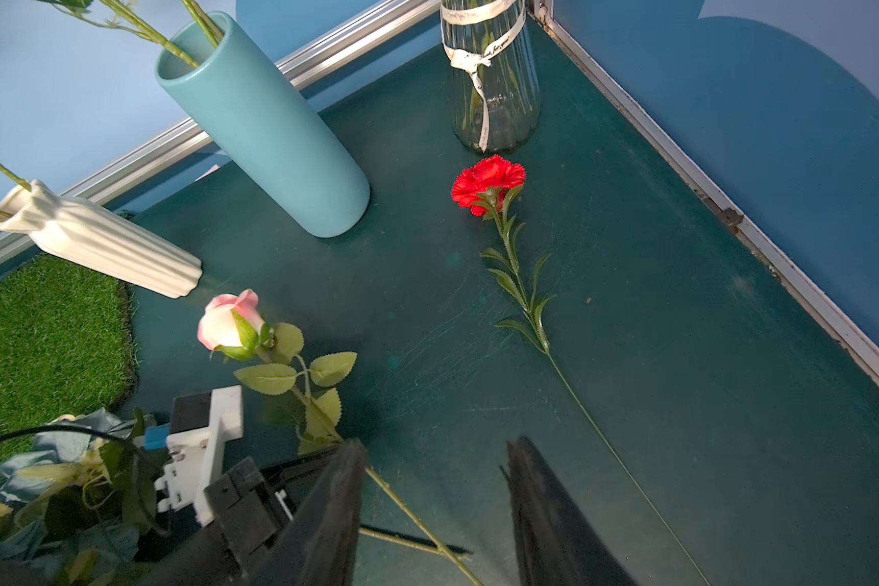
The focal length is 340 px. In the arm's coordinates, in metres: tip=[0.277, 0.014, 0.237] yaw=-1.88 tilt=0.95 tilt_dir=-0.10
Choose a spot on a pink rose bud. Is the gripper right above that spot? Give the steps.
Pink rose bud: at (231, 319)
Going straight down, the gripper lands at: (504, 456)
Error right in the image ~ -0.230 m
Error up in the image ~ 0.103 m
Image right, in the arm's axes = (cos(yaw), sin(yaw)) = (cos(-1.88), sin(-1.88)) = (-0.304, -0.953)
Image up, in the arm's axes = (-sin(yaw), cos(yaw)) = (0.953, -0.304)
Move = error right * image right + error up * image up = -0.230 * (-0.304, -0.953) + 0.103 * (0.953, -0.304) = (0.168, 0.188) m
Goal = tip + move = (0.277, 0.014) + (0.168, 0.188) = (0.445, 0.202) m
Distance to move = sqrt(0.168**2 + 0.188**2) = 0.252 m
Lined up (within 0.02 m)? 0.252 >= 0.02, so no
